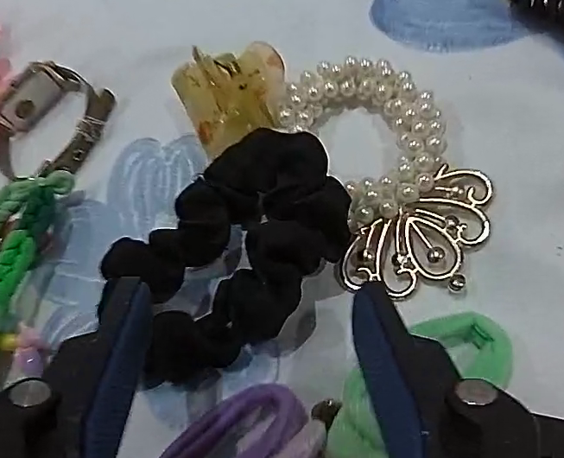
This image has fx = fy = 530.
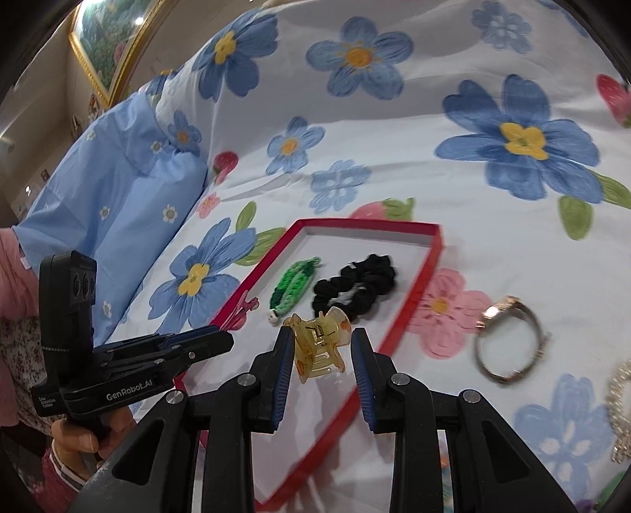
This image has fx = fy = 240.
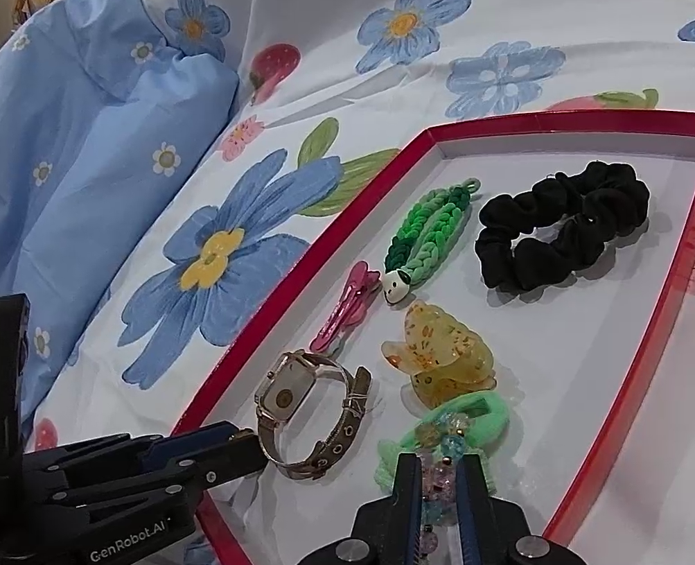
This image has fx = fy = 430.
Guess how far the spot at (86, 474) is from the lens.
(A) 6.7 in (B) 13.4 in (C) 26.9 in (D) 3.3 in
(A) 6.7 in
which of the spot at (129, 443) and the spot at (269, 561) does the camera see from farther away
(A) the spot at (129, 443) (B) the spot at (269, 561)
(A) the spot at (129, 443)
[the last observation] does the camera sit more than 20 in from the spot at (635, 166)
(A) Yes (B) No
(B) No
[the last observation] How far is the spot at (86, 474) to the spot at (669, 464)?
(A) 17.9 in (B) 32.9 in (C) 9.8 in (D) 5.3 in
(C) 9.8 in
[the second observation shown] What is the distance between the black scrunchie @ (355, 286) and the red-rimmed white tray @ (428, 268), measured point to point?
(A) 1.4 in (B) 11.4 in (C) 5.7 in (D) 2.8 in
(D) 2.8 in
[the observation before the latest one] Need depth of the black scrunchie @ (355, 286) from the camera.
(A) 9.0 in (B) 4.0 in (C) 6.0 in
(A) 9.0 in
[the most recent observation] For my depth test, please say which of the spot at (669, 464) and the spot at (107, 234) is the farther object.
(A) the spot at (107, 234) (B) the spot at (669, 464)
(A) the spot at (107, 234)
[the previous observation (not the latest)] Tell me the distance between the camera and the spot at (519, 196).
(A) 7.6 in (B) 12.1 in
(A) 7.6 in
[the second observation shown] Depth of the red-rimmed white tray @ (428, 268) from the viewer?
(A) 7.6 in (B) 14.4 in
(A) 7.6 in
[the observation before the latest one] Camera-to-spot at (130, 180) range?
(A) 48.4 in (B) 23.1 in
(B) 23.1 in
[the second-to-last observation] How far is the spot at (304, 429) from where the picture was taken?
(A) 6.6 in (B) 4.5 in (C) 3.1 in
(A) 6.6 in
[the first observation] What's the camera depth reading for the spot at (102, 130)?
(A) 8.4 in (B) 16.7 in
(A) 8.4 in
